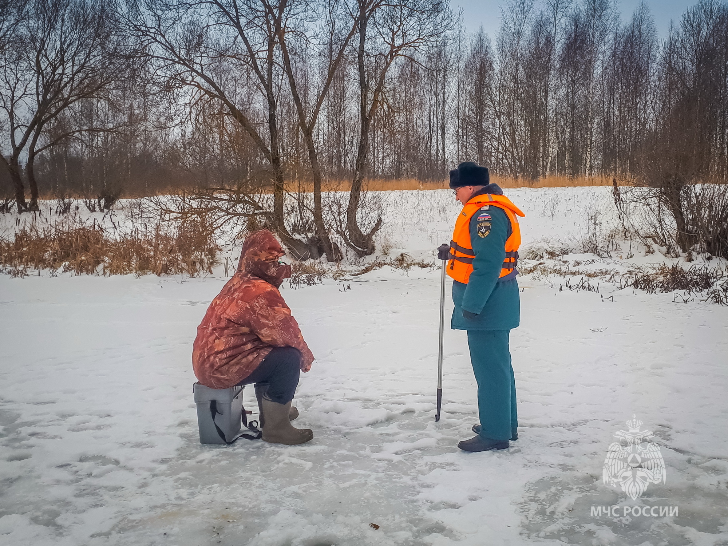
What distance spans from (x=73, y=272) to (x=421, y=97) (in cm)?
2199

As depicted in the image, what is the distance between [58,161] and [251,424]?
88.0 ft

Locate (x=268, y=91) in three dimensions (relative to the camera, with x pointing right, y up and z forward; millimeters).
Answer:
(-2232, 4247, 12227)

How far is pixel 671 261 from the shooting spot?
37.8ft

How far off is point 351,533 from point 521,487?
104cm

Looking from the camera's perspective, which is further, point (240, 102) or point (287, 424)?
point (240, 102)

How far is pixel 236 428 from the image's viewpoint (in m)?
3.60

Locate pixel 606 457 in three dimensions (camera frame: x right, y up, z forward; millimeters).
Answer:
(1523, -1156, 3281)

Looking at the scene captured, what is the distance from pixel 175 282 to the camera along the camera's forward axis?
1072 cm

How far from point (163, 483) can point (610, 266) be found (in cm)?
1091

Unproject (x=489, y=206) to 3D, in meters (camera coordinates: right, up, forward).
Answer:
(0.77, 0.41, 3.22)

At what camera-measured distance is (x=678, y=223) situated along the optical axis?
37.7 ft

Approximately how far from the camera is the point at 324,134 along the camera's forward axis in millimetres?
13305

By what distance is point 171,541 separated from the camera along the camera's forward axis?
2.50 meters

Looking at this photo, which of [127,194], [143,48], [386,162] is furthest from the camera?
[127,194]

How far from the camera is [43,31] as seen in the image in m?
20.3

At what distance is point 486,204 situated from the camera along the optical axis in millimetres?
3240

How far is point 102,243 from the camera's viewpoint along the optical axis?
1213cm

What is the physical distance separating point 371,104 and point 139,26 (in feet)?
18.6

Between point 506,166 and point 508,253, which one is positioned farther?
point 506,166

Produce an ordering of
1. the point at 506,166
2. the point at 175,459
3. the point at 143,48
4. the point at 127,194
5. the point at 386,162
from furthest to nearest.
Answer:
the point at 506,166, the point at 127,194, the point at 386,162, the point at 143,48, the point at 175,459

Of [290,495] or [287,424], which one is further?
[287,424]

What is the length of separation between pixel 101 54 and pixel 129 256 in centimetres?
545
